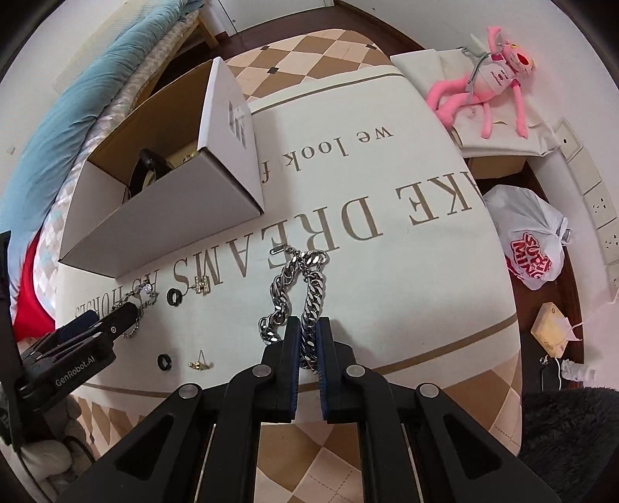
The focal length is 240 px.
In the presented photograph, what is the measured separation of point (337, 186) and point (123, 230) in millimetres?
143

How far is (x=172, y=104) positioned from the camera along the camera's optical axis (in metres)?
0.15

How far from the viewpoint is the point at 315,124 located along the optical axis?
0.547 feet

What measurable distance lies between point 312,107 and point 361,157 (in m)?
0.07

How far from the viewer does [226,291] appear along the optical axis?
5.86 inches

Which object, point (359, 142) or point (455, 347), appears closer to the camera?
point (455, 347)

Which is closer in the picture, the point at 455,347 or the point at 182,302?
the point at 455,347

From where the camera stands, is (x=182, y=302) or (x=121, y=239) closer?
(x=121, y=239)

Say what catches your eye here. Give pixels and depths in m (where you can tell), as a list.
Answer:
- curb-link chain [310, 298]
- box [163, 220]: 0.126 m
- printed cloth [387, 278]: 0.128 m

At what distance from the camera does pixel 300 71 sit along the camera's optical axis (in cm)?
19.3

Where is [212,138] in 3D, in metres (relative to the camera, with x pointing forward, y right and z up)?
(0.095, -0.045, 0.059)

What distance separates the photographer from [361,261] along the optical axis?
13.3 centimetres

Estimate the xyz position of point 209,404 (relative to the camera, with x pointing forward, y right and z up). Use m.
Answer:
(0.061, -0.031, -0.044)

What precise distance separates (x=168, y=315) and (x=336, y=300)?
4.94 inches

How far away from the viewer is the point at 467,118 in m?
0.39

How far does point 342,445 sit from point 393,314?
8.5 centimetres

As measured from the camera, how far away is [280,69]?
20.2 cm

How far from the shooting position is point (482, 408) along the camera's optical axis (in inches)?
3.67
